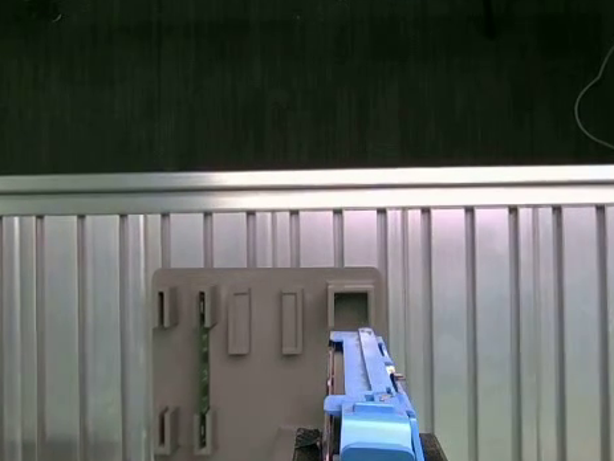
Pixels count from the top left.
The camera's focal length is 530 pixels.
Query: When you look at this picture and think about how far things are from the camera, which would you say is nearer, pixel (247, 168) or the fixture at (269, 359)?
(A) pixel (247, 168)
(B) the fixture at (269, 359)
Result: (B)
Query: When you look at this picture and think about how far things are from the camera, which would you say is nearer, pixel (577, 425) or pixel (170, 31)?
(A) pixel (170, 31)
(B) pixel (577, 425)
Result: (B)
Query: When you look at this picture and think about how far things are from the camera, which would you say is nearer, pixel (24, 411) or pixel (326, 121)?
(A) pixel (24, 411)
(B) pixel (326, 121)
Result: (A)
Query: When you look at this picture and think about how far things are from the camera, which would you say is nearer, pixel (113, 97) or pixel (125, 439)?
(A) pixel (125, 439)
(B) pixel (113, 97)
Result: (A)
